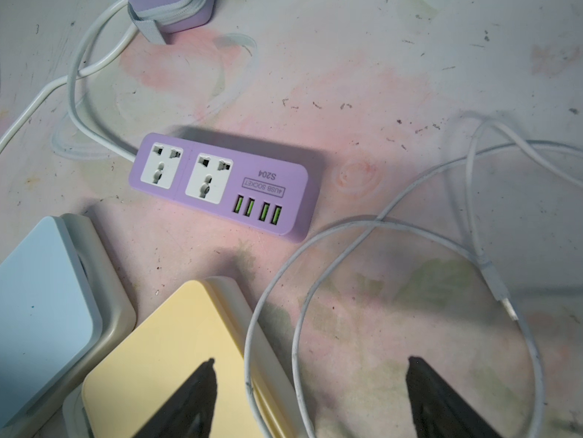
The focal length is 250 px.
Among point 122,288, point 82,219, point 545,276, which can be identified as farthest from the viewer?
point 82,219

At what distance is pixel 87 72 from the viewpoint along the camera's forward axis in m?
0.325

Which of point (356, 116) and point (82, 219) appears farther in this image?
point (82, 219)

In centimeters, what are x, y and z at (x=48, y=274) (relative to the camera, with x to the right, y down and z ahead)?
(-21.1, 4.5, 22.9)

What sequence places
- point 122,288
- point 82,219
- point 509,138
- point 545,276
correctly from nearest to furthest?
point 545,276, point 509,138, point 122,288, point 82,219

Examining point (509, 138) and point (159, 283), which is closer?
point (509, 138)

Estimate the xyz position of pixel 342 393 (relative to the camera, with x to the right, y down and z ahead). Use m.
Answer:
(0.035, 0.110, 0.163)

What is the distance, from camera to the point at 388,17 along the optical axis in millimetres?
213

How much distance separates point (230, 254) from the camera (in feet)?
0.699

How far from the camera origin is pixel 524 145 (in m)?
0.155

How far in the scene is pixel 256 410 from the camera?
0.142m

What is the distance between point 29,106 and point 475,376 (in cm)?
53.8

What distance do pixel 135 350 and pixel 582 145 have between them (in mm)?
327

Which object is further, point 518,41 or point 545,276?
point 518,41

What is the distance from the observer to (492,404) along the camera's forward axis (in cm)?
13.7

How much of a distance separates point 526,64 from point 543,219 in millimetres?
105

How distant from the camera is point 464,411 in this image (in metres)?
0.064

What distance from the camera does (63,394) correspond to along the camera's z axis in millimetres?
224

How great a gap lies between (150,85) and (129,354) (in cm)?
25.4

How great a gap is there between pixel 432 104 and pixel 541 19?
92 mm

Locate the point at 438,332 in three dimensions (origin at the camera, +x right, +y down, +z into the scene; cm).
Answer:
(9.5, 6.8, 15.3)

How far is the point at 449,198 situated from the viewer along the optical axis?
0.168 metres

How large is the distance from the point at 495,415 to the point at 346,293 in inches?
4.15
